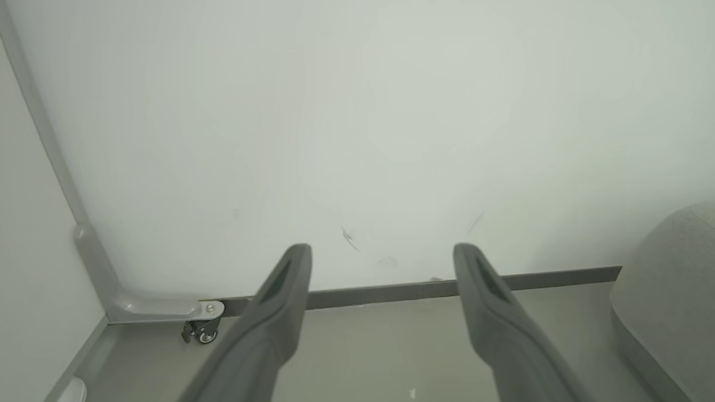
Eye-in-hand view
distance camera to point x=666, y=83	23.6 in
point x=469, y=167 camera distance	26.2 in
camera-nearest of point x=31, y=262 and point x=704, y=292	point x=704, y=292
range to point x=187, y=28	20.9 in
